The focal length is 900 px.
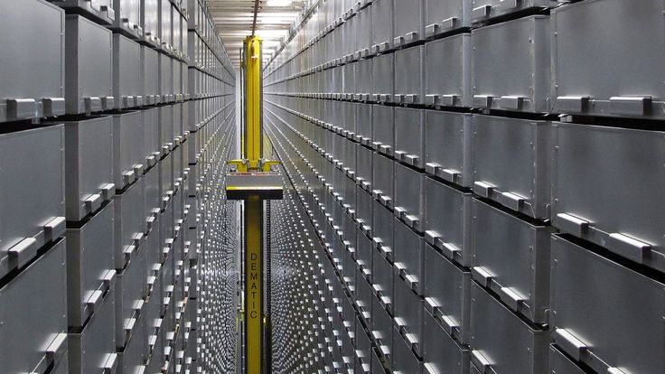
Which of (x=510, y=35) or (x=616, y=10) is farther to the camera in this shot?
(x=510, y=35)

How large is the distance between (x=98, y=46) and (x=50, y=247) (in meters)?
1.71

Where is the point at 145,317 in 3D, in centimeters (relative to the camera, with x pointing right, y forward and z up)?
(-169, 815, -118)

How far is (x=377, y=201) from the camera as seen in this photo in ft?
30.9

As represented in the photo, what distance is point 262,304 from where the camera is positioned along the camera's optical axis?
19031 mm

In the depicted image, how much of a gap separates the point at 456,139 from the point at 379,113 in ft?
10.6

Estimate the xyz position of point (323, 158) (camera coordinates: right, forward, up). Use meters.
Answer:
(-0.16, 15.20, 0.48)

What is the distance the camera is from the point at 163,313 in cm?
971

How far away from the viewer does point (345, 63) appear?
39.6 ft

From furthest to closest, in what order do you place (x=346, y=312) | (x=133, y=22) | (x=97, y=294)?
(x=346, y=312), (x=133, y=22), (x=97, y=294)

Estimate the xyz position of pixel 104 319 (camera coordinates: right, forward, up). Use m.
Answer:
(-1.51, 5.95, -0.88)

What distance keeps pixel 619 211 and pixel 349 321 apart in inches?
317

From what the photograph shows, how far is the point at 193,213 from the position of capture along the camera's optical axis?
13.9 metres

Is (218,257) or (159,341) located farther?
(218,257)

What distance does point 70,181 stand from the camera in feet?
16.3

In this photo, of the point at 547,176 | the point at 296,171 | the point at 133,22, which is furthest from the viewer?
the point at 296,171

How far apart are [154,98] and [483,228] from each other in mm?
4228

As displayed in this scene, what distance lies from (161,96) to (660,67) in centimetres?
664

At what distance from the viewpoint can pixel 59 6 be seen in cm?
470

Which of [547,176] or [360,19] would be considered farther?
[360,19]

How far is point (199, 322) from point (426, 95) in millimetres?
8559

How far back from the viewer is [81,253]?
509cm

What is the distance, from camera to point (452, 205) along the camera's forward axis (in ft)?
20.5
